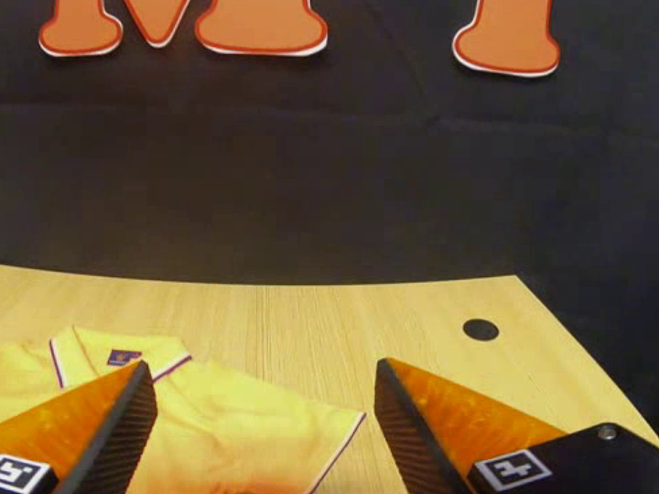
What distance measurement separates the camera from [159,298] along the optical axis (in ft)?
1.892

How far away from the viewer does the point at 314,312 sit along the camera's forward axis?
57.9 cm

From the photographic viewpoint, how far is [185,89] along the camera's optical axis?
0.443 m

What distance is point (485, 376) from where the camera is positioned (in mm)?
460

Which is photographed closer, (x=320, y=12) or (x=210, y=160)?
(x=320, y=12)

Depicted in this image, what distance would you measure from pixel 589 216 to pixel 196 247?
61.6cm

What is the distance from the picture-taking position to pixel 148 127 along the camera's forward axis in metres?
0.468

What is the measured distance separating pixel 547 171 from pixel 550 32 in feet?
0.718

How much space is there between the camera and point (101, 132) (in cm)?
46.5

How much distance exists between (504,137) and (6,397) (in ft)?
2.246

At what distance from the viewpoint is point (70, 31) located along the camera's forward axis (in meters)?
0.375

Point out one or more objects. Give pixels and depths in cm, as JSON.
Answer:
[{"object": "yellow short-sleeved shirt", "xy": [201, 451], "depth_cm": 34.4}, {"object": "wooden table", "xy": [337, 330], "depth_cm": 54.6}]

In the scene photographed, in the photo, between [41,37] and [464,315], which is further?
[464,315]

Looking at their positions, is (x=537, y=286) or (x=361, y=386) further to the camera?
(x=537, y=286)

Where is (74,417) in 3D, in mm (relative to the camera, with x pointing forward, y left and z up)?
(100, 69, -60)

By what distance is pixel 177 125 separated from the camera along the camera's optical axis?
1.549 ft

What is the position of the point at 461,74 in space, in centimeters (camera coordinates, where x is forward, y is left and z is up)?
(46.1, -16.5, 22.3)

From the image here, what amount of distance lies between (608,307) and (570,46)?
0.485 m
